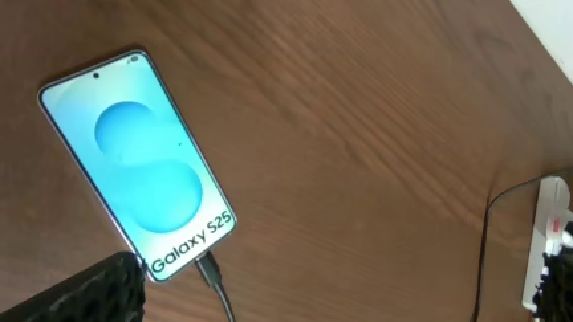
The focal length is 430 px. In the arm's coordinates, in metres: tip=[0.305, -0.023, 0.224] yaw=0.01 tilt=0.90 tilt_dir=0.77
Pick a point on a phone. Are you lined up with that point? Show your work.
Phone: pixel (108, 106)
Going straight down, the gripper lands at: (84, 208)
Gap right in the image: about 0.007 m
Gap up in the image: about 0.064 m
Image right, in the arm's axes = (cos(yaw), sin(yaw)) = (cos(0.01), sin(0.01)) = (1.000, 0.010)
Image up, in the arm's axes = (-sin(yaw), cos(yaw)) = (-0.010, 1.000)
Move = gap right * image right + gap up * image up = 0.007 * (1.000, 0.010) + 0.064 * (-0.010, 1.000) = (0.006, 0.064) m
New position = tip + move = (0.305, -0.023) + (0.006, 0.064) = (0.311, 0.041) m
Length of the move = sqrt(0.006^2 + 0.064^2) = 0.064 m
Lined up (within 0.02 m)? 0.064 >= 0.02, so no
